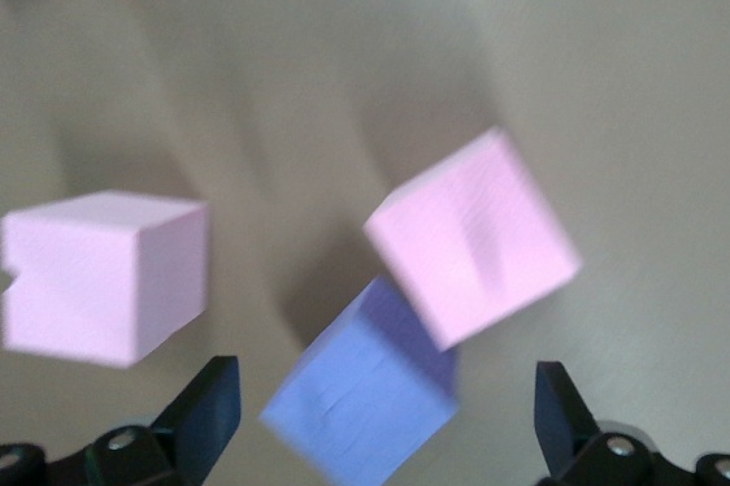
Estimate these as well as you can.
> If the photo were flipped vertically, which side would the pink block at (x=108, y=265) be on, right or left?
left
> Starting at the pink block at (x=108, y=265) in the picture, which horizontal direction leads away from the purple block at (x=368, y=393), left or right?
left
